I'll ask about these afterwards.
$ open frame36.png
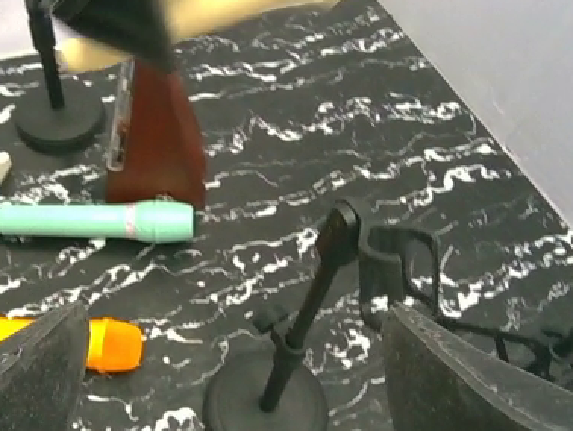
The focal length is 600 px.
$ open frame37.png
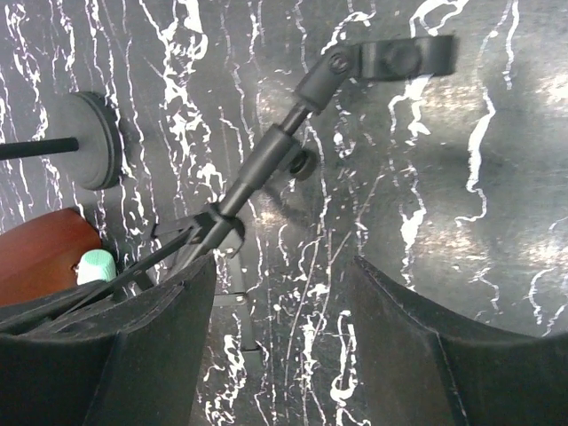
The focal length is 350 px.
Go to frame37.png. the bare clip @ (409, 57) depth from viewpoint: 8 in
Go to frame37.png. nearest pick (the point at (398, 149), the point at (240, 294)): the point at (398, 149)
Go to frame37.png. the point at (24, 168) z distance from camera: 21 in
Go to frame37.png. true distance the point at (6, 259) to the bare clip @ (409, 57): 18 in
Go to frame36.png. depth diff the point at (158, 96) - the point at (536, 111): -8 in
